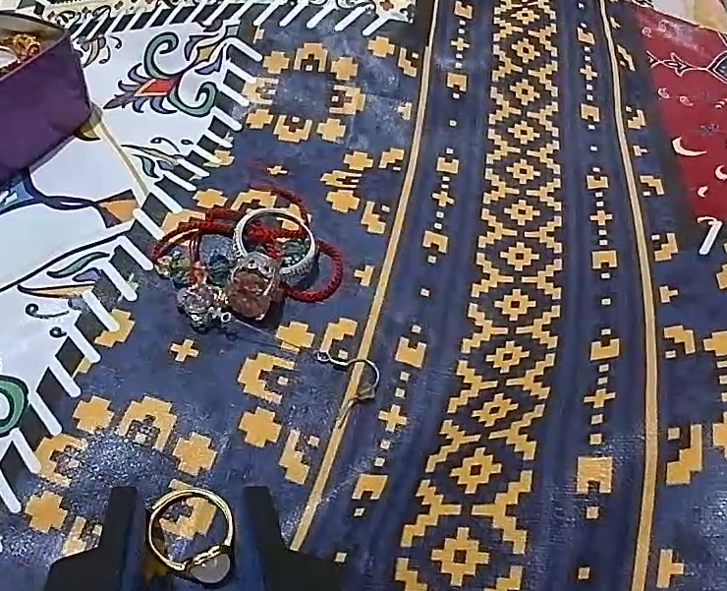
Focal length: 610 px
What distance separates the surface at x=61, y=142 from the camera? Give it in millimeters. Reply in plain English.
=> 186 millimeters or so.
Is the surface at x=272, y=266 further away from the camera than the surface at x=23, y=44?
=> No.
If I'm looking through this camera, how far away is the surface at x=331, y=158? Give it in millimeters. Reply in plain English.
=> Looks like 192 millimeters.
